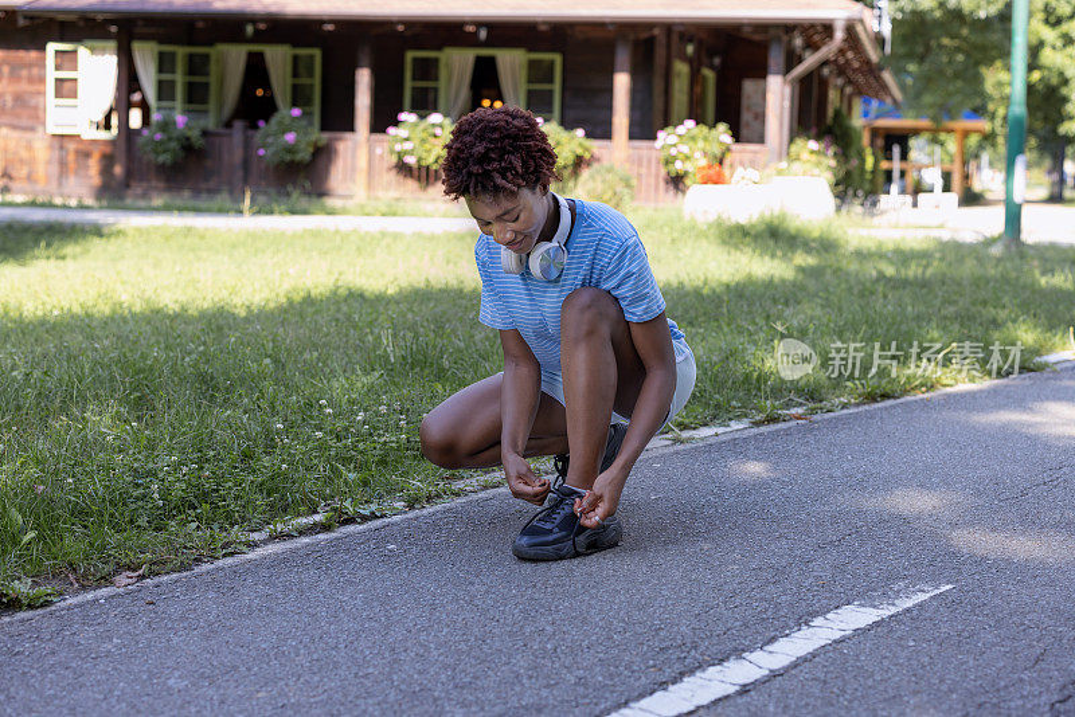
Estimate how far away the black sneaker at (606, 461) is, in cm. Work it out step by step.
Opposite edges: (554, 469), (627, 428)
Real span parallel to the image plane: about 27.4 cm
Span in pixels = sqrt((627 - 554)^2 + (469 - 428)^2) = 84 px
Focal length: about 1260 px
Depth = focal length * real span / span in pixels = 1260 * 27.4 / 84 = 411.0 cm
